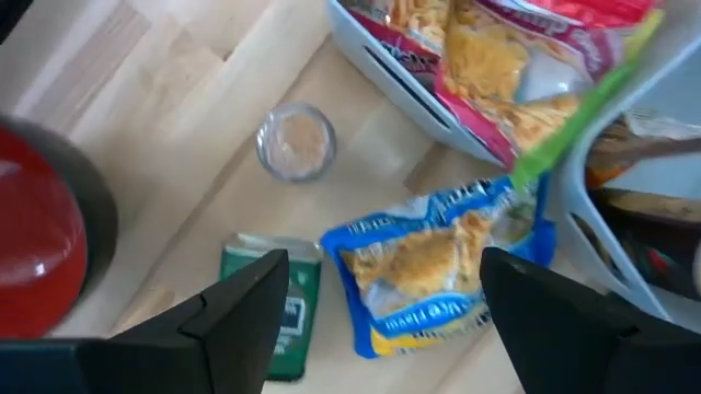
measured depth of the blue-and-yellow snack packet at x=422, y=273 (cm) = 17.6
gripper translation to the small green packet at x=295, y=345 (cm; positive means right and up and forward) = -4.5, -9.8, 7.2
the red bowl at x=39, y=252 distance (gripper tips) (cm) = 18.8
